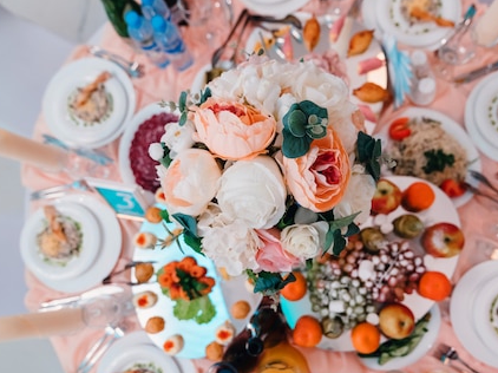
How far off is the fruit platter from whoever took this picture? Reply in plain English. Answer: Roughly 145 centimetres.
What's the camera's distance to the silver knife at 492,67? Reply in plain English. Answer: That's 165 centimetres.
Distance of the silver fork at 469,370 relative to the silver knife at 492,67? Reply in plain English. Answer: Roughly 73 centimetres in a straight line.
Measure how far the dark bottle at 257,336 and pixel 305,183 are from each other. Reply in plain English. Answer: Roughly 56 centimetres in a straight line.
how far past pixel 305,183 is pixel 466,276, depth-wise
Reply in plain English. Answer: Around 52 centimetres deeper.
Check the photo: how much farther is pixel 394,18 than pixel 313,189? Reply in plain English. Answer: I'd say 66 centimetres.
